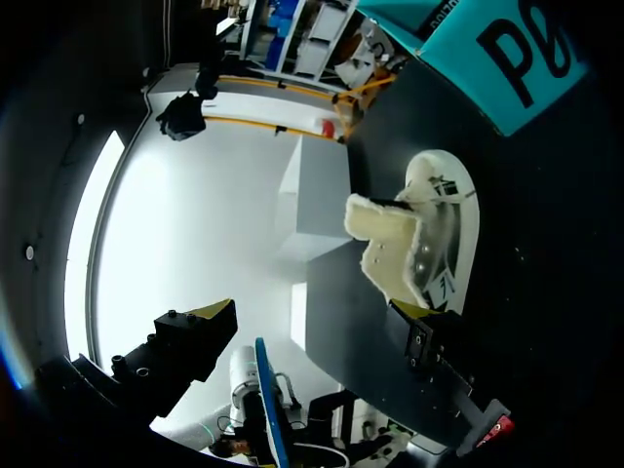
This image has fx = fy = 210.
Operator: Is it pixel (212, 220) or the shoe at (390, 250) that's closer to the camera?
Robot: The shoe at (390, 250) is the nearer one.
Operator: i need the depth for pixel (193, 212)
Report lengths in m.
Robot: Its depth is about 1.508 metres.
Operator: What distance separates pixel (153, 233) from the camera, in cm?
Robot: 134.8 centimetres, roughly.
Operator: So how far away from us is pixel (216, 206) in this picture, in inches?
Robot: Maybe 62.3 inches.
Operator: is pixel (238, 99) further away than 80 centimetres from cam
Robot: Yes
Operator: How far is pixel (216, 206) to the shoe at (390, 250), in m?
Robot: Roughly 1.636 metres.
